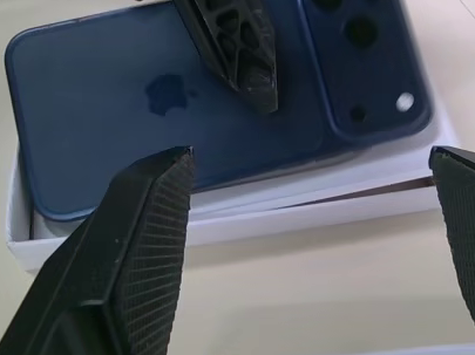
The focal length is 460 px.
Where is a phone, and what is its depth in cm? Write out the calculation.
Pixel: (81, 118)
Opposite edges: (18, 133), (411, 39)
Size in the image = √((411 − 18)² + (133 − 39)²) = 404 px
Actual size ≈ 15.4 cm
Distance = focal length × actual size ÷ size in the image = 460 × 15.4 ÷ 404 = 17.5 cm
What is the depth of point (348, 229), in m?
0.19
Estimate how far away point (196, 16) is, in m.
0.16
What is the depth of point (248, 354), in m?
0.16
